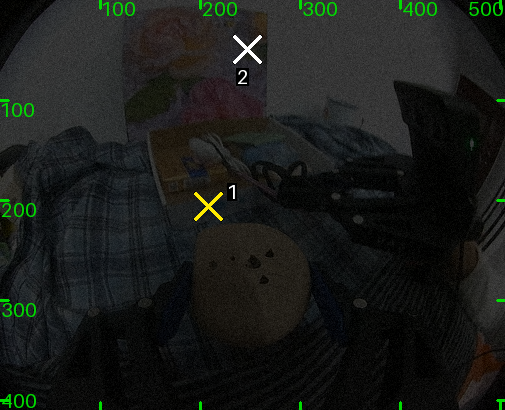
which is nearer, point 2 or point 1 point 1
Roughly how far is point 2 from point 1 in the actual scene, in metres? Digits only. 0.348
